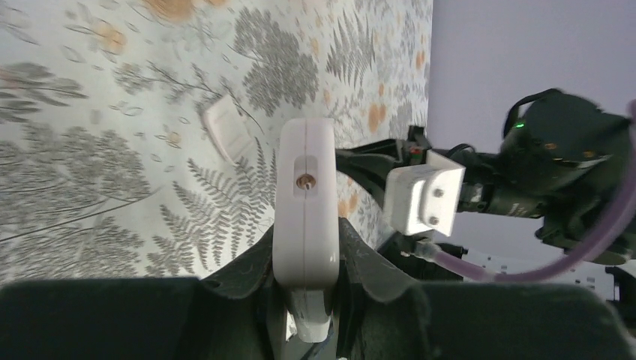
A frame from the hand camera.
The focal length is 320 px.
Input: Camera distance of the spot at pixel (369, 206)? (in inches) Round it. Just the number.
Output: 21
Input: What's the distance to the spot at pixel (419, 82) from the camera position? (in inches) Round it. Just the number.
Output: 29
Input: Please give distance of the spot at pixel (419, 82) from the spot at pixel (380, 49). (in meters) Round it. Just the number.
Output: 0.25
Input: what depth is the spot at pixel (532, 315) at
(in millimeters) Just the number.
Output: 32
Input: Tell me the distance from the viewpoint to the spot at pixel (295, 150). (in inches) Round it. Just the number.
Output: 4
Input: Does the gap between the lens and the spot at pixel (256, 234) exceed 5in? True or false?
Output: True.
